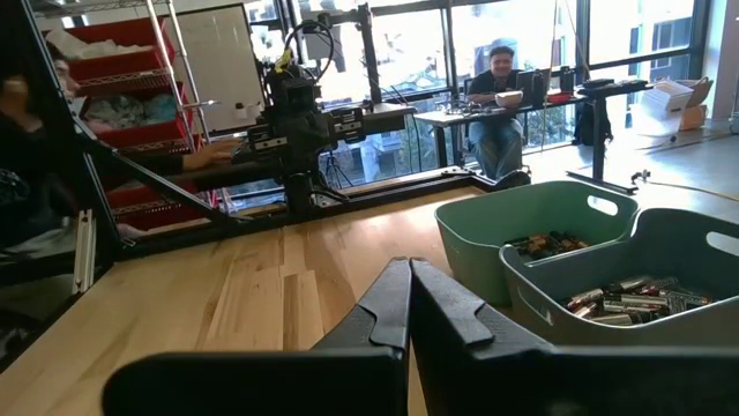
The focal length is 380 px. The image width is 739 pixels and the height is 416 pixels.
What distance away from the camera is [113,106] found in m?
2.182

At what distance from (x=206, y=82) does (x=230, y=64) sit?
0.222m

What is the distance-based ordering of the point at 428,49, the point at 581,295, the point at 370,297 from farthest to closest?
the point at 428,49 > the point at 581,295 > the point at 370,297

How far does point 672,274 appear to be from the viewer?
37.7 cm

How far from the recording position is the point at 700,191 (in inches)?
102.46

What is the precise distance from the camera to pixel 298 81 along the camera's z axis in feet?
1.929

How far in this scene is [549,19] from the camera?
3674mm

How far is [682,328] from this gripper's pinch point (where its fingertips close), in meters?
0.226

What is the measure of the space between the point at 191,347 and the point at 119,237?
15.78 inches

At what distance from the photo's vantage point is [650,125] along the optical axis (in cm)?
391.1

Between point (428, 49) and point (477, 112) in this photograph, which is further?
point (428, 49)

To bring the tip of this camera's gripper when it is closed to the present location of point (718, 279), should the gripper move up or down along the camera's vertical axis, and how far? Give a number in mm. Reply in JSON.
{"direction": "down", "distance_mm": 47}

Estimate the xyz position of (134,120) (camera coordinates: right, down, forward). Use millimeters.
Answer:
(-1428, -514, 2190)

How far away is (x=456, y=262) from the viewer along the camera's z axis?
0.430 m

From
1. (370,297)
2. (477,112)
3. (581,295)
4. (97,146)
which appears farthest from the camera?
(477,112)

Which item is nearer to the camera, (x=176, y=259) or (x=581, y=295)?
(x=581, y=295)

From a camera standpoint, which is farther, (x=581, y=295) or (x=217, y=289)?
(x=217, y=289)

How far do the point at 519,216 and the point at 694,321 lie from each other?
0.278 metres

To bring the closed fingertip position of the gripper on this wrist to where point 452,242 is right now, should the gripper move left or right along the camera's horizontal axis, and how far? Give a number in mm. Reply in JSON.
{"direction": "right", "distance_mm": 75}

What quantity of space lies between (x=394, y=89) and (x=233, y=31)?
1.484m

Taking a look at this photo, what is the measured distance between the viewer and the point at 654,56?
409.9cm

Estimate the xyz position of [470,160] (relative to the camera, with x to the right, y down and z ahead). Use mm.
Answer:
(820, -417, 3259)

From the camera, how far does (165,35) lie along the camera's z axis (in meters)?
2.183

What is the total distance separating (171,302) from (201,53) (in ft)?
8.670

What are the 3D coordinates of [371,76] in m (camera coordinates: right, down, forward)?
(-0.021, -0.547, 1.562)

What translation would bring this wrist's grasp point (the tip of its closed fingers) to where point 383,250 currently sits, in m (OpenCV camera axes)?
(0.001, 0.046, 0.465)

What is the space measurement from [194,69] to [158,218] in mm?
1133
